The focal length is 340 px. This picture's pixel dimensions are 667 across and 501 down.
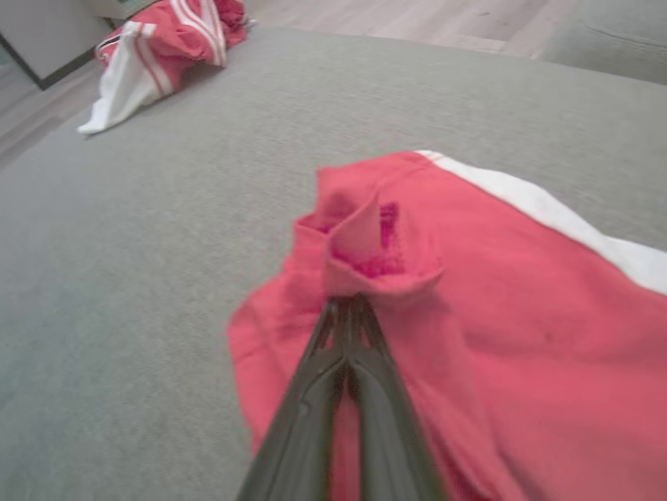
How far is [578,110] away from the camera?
0.203 m

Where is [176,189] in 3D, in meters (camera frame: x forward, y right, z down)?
(0.247, -0.111, -0.042)

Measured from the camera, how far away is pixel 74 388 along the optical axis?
0.583 ft

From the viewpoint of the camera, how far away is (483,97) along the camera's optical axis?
22.9cm

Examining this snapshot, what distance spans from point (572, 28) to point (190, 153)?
1.341 feet

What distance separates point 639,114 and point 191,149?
296 millimetres

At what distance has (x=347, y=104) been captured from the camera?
0.258 meters

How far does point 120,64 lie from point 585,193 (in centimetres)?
38.9

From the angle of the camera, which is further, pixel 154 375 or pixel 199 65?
pixel 199 65

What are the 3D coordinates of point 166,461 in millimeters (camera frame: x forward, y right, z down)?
(139, -71, 90)

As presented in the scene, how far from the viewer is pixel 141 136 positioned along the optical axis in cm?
31.4

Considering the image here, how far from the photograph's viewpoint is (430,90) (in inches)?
9.79

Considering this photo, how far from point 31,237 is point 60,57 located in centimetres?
203.0

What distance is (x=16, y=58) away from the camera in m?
1.604

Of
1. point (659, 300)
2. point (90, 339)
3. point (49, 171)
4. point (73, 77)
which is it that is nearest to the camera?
point (659, 300)

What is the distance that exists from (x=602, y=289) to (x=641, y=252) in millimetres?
27

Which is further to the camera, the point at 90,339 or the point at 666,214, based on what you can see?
the point at 90,339

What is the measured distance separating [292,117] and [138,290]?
6.32 inches

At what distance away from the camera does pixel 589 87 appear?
0.718ft

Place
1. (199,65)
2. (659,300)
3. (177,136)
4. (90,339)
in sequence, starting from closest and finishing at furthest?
(659,300) < (90,339) < (177,136) < (199,65)

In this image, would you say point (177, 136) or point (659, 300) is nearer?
point (659, 300)

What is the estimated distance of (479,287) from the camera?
0.426 feet

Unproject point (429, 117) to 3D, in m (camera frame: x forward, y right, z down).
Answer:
(0.224, 0.062, -0.084)
